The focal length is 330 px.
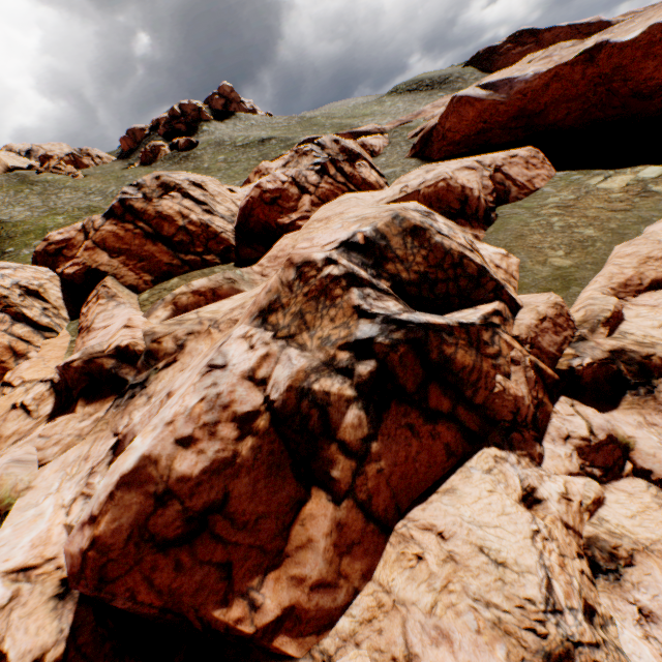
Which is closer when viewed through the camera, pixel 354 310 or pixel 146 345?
pixel 354 310

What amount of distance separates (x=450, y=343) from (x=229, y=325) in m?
9.55

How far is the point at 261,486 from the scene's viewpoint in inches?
303

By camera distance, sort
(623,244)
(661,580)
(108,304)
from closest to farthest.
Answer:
(661,580) → (623,244) → (108,304)

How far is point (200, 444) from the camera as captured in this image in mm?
7633

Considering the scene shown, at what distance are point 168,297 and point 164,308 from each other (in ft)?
2.75

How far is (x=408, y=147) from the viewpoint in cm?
4194

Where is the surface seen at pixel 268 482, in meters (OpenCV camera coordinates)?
(-1.47, 3.55, 7.75)

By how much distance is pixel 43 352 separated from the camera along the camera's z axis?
69.8 ft

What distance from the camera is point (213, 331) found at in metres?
14.9

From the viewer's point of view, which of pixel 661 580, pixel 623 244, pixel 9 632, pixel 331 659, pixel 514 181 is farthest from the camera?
pixel 514 181

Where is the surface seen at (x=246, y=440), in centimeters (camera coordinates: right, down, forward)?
(-202, 261, 793)

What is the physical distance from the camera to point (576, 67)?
27.9 metres

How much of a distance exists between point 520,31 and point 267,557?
8892 centimetres

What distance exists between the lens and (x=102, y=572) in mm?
6758

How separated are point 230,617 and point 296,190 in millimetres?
27900

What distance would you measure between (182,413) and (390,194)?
68.3 feet

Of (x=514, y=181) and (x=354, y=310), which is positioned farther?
(x=514, y=181)

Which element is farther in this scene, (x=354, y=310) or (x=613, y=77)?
(x=613, y=77)

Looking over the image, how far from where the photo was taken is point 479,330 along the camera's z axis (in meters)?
9.69

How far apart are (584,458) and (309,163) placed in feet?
95.0

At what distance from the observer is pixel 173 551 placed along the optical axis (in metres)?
7.16

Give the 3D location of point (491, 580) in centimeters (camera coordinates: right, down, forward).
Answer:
(286, 445, 589)
